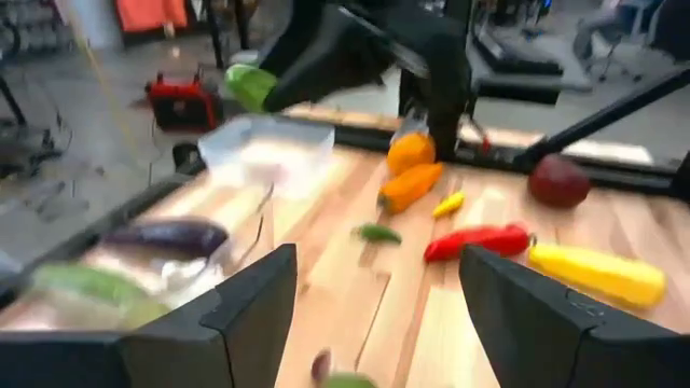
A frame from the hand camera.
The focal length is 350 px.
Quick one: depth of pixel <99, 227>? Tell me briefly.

Close to 1.4 feet.

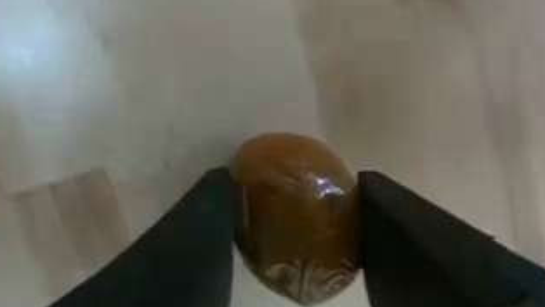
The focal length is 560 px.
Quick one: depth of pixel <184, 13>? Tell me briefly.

Close to 0.3 feet.

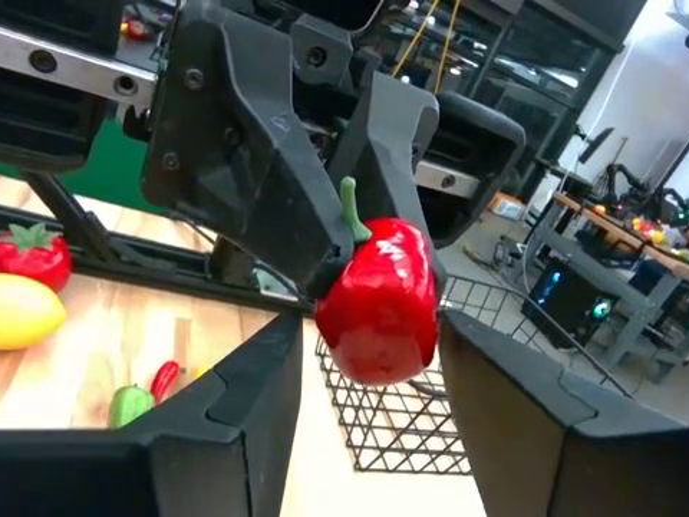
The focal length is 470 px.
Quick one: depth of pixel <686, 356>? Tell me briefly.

Close to 10.1 feet.

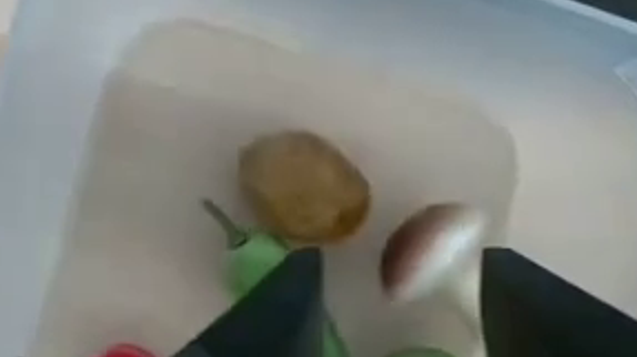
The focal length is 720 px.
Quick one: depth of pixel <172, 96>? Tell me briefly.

Close to 0.6 feet.

